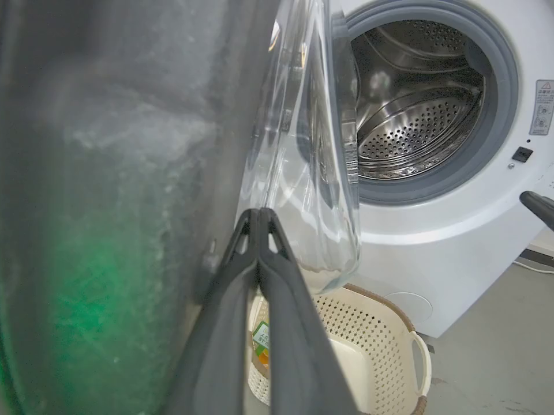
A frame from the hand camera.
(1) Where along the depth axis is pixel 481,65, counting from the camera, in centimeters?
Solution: 40.1
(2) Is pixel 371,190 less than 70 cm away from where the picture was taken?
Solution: Yes.
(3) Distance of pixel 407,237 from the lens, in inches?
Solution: 21.9
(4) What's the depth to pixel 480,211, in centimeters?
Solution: 49.8
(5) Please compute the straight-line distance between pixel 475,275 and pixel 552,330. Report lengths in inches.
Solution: 20.5
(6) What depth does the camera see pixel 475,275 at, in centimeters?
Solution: 55.1
